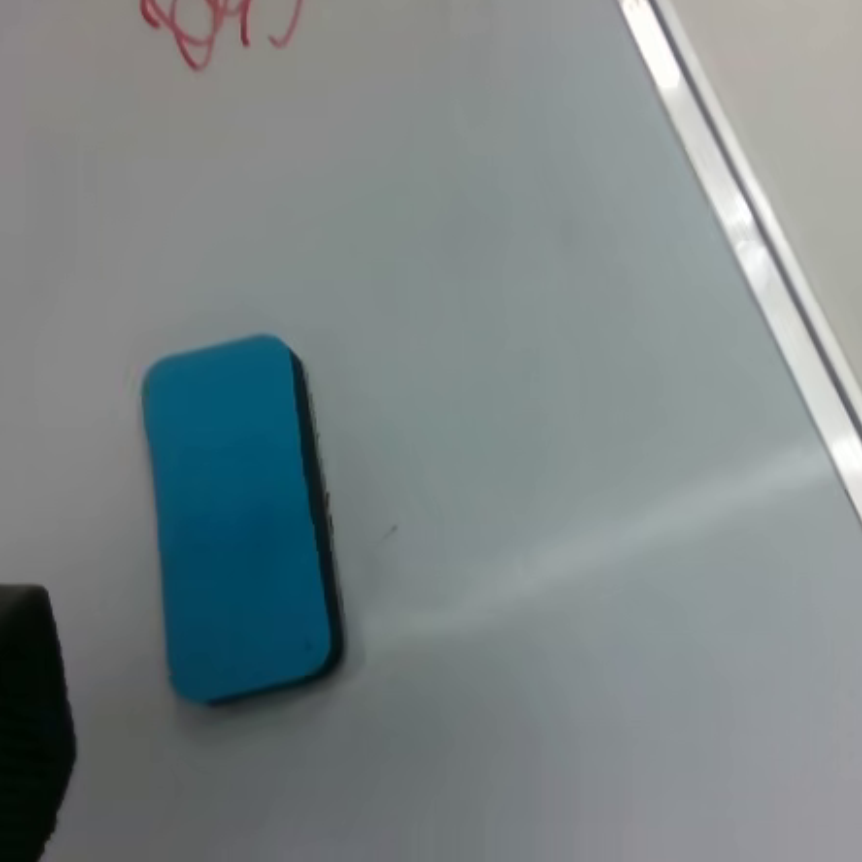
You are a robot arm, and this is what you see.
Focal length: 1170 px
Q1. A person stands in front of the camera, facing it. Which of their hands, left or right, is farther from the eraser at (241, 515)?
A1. left

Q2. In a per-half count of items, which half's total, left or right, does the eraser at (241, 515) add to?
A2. left

